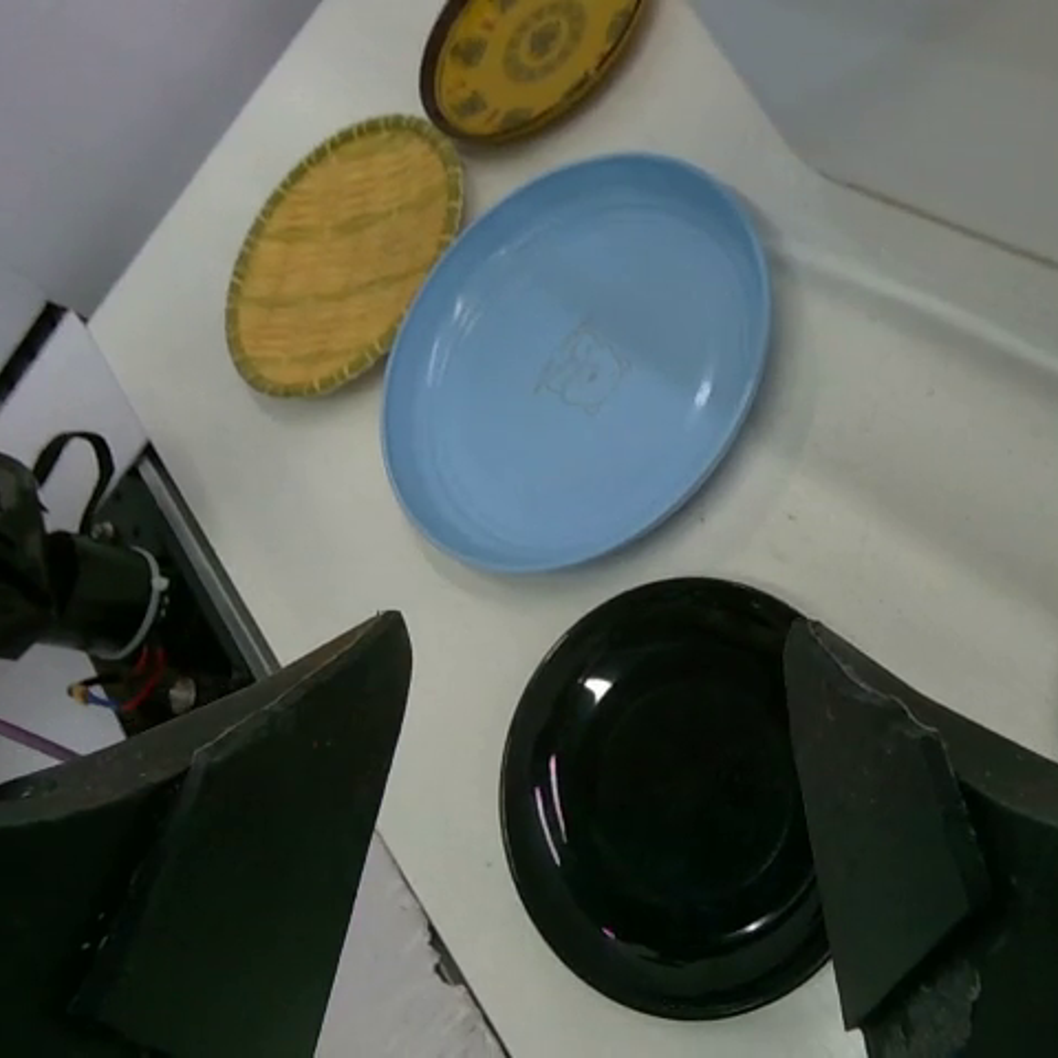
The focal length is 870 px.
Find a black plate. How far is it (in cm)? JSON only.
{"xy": [664, 796], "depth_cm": 31.8}
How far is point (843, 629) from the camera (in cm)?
30.8
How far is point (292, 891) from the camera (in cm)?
10.0
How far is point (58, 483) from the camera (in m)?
0.598
